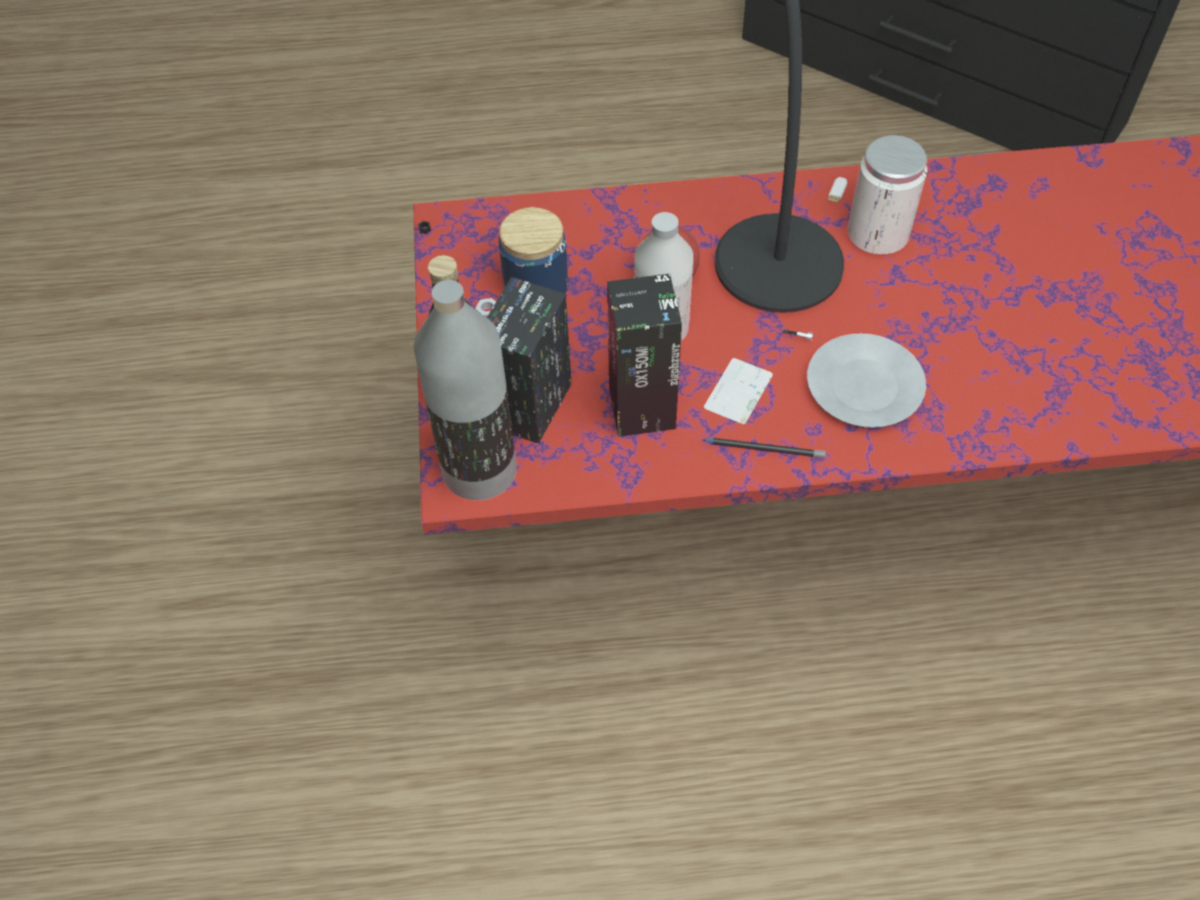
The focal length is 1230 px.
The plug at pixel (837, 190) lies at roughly 1.68 m from the camera.
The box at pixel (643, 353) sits 1.34 m from the camera.
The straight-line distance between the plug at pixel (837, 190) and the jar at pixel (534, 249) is 0.46 m.
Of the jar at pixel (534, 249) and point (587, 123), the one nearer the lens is the jar at pixel (534, 249).
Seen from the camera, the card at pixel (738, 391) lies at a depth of 1.50 m.
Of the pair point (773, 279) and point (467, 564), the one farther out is point (467, 564).
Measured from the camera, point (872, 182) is 1.53 m away.
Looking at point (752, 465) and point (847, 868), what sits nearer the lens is point (752, 465).
